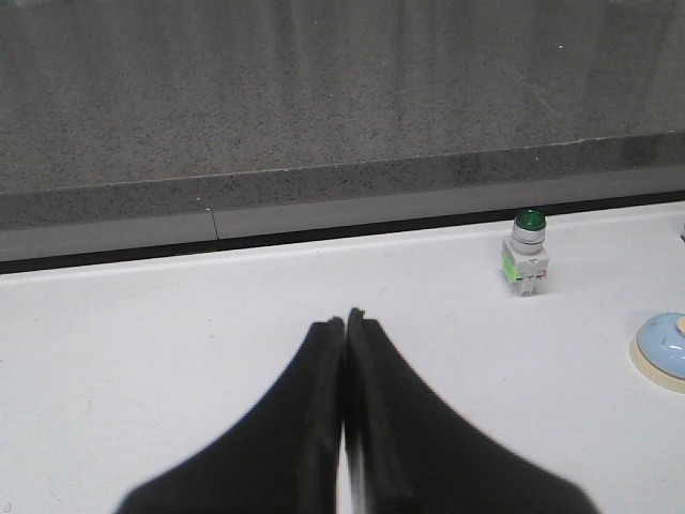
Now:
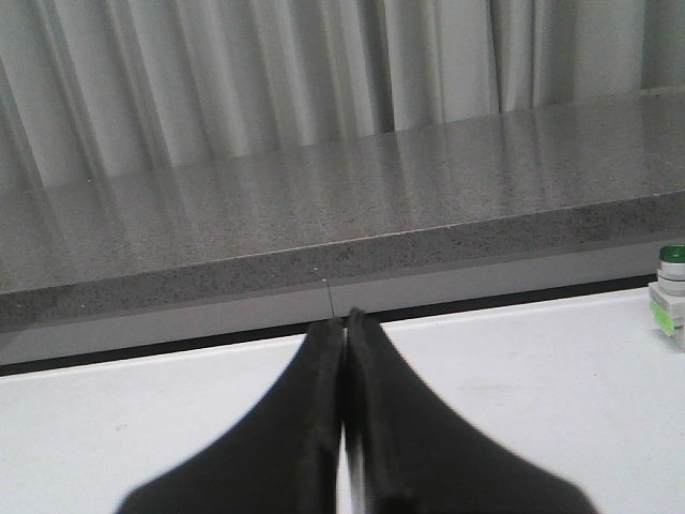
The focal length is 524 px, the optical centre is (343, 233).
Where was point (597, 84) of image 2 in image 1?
out of view
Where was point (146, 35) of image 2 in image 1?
out of view
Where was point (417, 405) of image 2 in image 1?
on the gripper
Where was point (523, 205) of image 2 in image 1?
[408, 143]
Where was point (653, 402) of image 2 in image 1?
[488, 346]
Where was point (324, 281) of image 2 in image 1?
[208, 210]
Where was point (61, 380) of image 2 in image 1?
out of view
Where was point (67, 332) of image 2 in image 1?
out of view
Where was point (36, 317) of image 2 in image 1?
out of view
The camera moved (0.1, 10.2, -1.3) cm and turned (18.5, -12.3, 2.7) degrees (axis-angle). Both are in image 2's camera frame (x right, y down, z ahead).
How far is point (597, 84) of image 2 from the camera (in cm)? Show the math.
Same point in image 1: out of view, so can't triangulate
Estimated depth ≈ 110.9 cm
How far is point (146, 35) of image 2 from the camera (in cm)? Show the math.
Same point in image 1: out of view, so can't triangulate
Estimated depth ≈ 104.7 cm
